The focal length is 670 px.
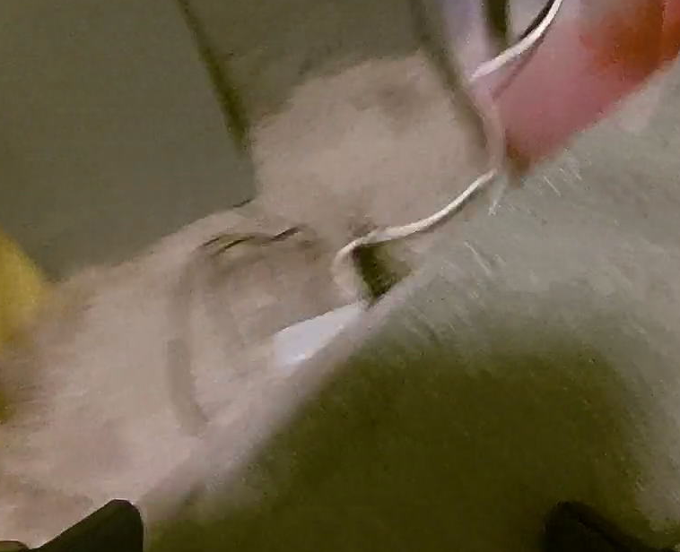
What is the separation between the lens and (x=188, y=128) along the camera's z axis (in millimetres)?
746

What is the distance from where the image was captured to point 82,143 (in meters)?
0.675

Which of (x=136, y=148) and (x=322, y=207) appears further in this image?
(x=322, y=207)

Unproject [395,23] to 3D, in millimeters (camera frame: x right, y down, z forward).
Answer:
(72, -341, 857)

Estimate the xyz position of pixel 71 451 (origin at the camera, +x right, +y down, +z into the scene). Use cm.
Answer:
(-34.7, 21.8, 79.4)

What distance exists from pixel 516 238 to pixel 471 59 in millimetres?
636

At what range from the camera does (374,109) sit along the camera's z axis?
3.151 feet

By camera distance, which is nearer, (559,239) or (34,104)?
(559,239)

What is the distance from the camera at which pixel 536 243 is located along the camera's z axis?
7.71 inches

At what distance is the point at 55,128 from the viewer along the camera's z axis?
0.646 metres

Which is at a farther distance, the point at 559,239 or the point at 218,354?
the point at 218,354

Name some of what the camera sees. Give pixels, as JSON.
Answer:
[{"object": "white cable", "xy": [517, 49]}]

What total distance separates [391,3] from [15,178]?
0.512 metres

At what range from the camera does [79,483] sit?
76.4cm

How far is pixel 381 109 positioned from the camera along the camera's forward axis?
960 millimetres

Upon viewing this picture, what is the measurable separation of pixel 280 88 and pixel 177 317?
327 millimetres

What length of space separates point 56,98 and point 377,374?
0.576m

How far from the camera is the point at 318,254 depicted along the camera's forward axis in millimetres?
880
